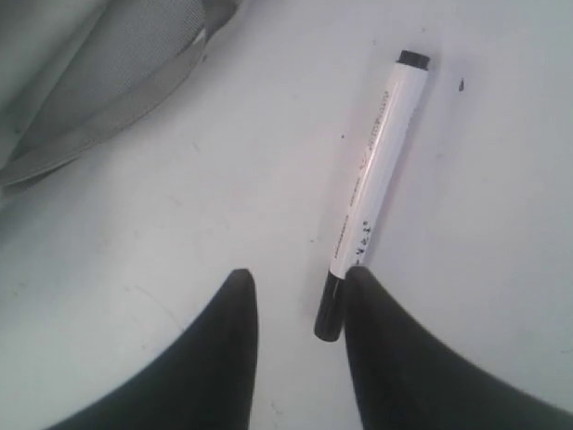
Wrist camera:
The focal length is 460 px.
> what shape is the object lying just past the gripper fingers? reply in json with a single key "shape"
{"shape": "long thin cylinder"}
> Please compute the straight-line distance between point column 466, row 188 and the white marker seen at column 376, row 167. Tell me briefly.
Roughly 42 millimeters.
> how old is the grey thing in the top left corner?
i can't tell how old it is from a photo.
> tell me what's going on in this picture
a white marker with black ends lies on a white surface in front of two dark gripper fingers, with part of a grey object in the top left corner.
